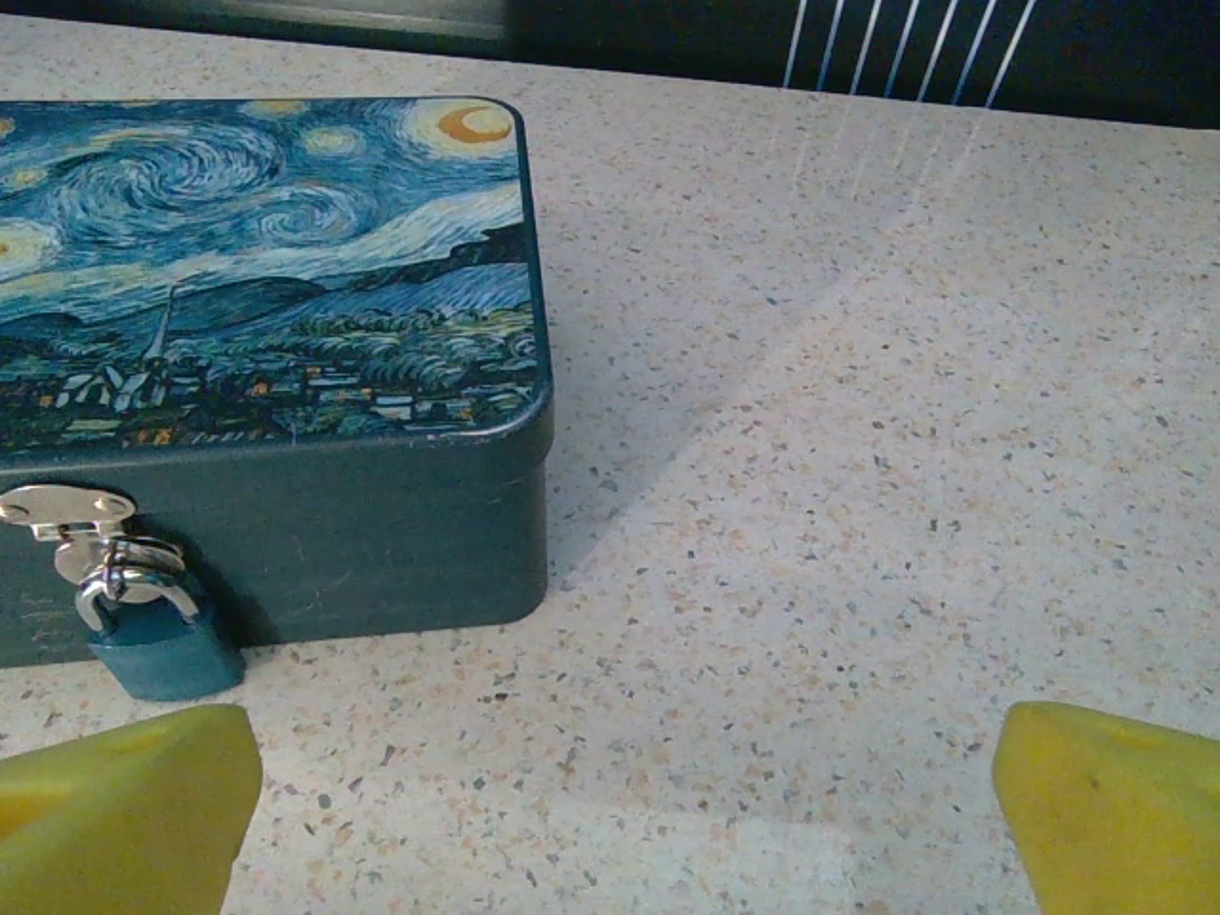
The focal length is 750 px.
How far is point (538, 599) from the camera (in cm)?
19.0
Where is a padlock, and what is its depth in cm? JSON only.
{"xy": [161, 645], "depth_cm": 15.6}
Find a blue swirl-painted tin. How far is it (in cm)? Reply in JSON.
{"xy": [267, 286], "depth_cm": 15.2}
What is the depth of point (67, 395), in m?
0.13
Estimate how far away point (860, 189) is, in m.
0.33
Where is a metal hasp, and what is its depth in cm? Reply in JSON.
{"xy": [67, 515], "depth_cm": 13.0}
